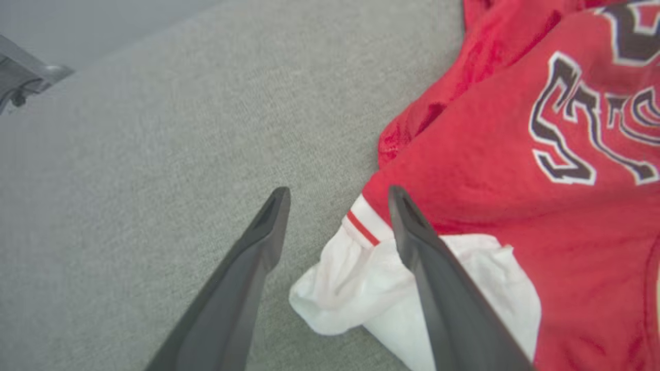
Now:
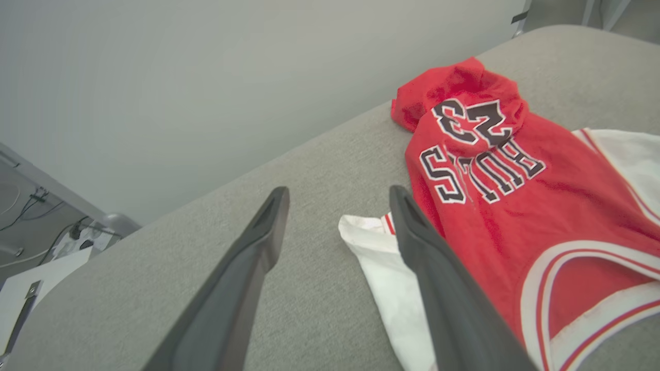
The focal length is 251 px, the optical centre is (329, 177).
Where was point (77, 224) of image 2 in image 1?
[19, 89]
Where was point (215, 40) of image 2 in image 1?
out of view
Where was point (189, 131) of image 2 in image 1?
out of view
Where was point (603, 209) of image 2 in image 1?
out of view
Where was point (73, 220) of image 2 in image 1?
[14, 85]
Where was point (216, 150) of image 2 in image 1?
out of view
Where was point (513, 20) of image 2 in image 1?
out of view
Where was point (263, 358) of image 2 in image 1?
hidden
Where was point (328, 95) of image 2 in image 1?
out of view
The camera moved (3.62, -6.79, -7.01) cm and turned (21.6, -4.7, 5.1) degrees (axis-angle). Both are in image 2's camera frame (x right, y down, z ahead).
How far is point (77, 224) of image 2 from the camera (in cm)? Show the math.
Same point in image 1: (19, 89)
Lens distortion: too large to triangulate
Depth ≈ 86.1 cm
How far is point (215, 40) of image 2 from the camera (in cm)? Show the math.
Same point in image 1: out of view, so can't triangulate
Depth ≈ 42.2 cm
